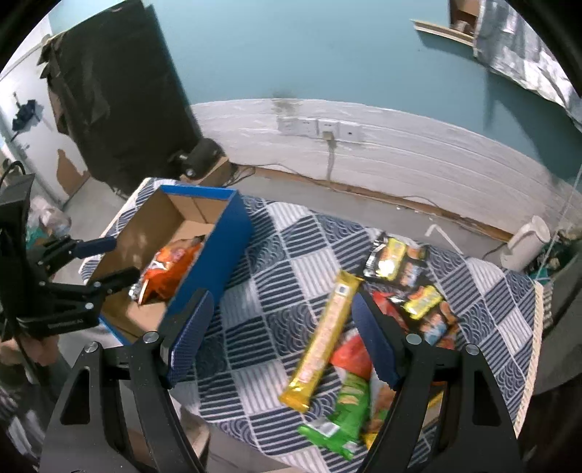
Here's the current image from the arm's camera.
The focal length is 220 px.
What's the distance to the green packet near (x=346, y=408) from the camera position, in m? In this image, the depth of the green packet near (x=346, y=408) is roughly 0.20 meters.
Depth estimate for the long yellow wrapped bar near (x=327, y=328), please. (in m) The long yellow wrapped bar near (x=327, y=328) sits 0.29 meters from the camera.
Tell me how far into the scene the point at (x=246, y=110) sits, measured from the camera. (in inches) The camera sees the point at (x=246, y=110) at a depth of 34 inches.
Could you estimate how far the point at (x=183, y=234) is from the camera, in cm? The estimated depth of the point at (x=183, y=234) from the camera is 49 centimeters.
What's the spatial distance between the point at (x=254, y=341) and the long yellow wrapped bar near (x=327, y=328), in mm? The direct distance between the point at (x=254, y=341) and the long yellow wrapped bar near (x=327, y=328) works out to 110 millimeters.
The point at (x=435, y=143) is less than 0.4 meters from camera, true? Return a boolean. false
